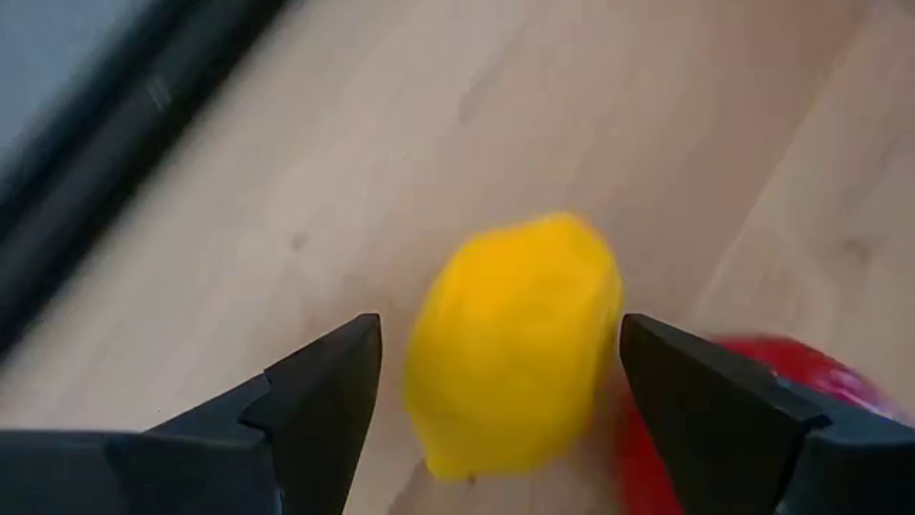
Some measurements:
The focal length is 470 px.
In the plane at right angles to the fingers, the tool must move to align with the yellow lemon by 0.1 centimeters to the right and 0.7 centimeters up.
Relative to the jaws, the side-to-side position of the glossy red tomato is 7.4 centimeters to the right.
